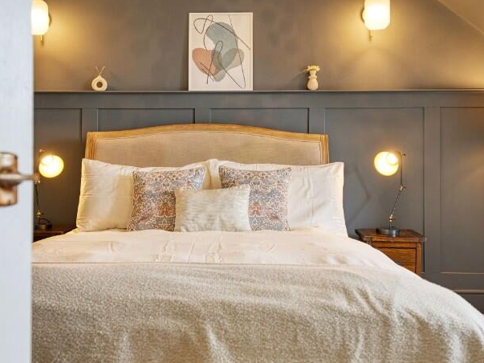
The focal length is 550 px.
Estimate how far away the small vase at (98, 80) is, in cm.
372.0
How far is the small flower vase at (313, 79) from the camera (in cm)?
367.0
